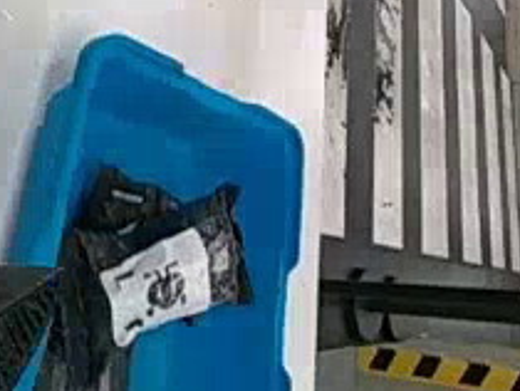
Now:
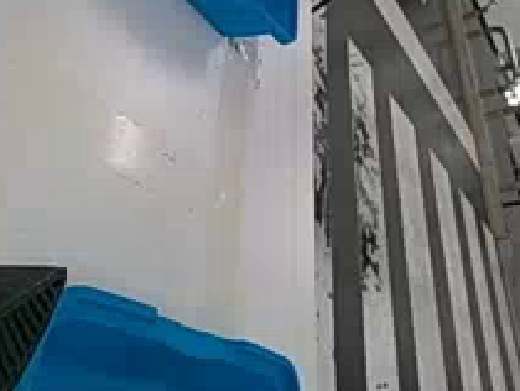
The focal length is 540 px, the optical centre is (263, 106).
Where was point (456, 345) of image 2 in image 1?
[460, 175]
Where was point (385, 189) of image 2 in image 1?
[404, 28]
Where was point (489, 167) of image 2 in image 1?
[514, 11]
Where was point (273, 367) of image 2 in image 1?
[282, 128]
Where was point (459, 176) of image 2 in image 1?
[482, 19]
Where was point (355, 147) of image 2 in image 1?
out of view
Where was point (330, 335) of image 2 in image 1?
[342, 159]
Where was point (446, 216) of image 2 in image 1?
[464, 59]
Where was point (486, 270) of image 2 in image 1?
[498, 112]
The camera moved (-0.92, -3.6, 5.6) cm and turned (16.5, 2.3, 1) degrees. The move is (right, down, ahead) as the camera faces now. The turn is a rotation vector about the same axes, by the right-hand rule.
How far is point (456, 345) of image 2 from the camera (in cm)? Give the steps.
In image 1: (460, 175)
Lens distortion: small
Without the rotation = (460, 175) rotated by (-16.5, -2.3, -1) degrees = (453, 338)
Parallax in y = 338 - 345 = -7 px, too small to triangulate
Depth by eye ≈ 379.0 cm
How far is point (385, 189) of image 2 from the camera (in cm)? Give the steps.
In image 1: (404, 28)
Lens distortion: small
Without the rotation = (404, 28) rotated by (-16.5, -2.3, -1) degrees = (381, 182)
Parallax in y = 182 - 189 = -7 px, too small to triangulate
Depth by eye ≈ 336.7 cm
